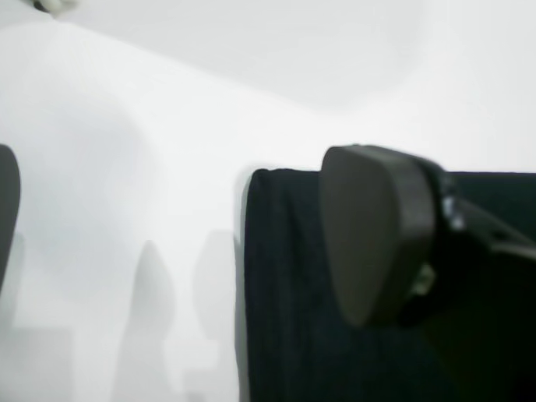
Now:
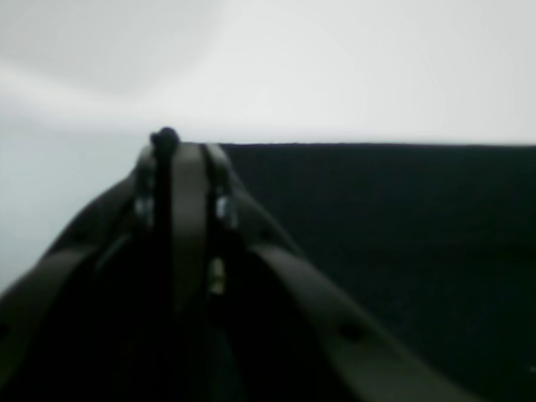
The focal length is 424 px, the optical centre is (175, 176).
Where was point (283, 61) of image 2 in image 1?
[485, 86]
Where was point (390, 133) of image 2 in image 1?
out of view
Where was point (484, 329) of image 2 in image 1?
out of view
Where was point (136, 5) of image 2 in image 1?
[343, 34]
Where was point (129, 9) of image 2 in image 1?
[337, 38]
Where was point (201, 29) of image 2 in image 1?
[404, 56]
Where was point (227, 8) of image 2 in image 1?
[429, 38]
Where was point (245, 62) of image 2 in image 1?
[447, 87]
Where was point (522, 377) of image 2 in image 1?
out of view
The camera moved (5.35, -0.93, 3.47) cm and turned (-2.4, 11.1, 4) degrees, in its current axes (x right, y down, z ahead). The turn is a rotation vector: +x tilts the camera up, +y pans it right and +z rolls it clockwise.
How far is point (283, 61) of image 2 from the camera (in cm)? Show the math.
Same point in image 1: (485, 86)
Lens distortion: small
Corrected for the turn = (485, 86) rotated by (2.4, -11.1, -4) degrees = (369, 61)
Parallax in x = 369 − 283 = 86 px
Pixels from centre = 369 − 175 = 194 px
Depth = (focal length × move right − pixels from centre × move ahead) ÷ parallax = (424 × 5.35 − 194 × 3.47) ÷ 86 = (2268.4 − 673.18) ÷ 86 = 1595.22 ÷ 86 = 18.5 cm
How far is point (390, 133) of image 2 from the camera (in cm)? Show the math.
Same point in image 1: out of view, so can't triangulate
Depth ≈ 17.2 cm
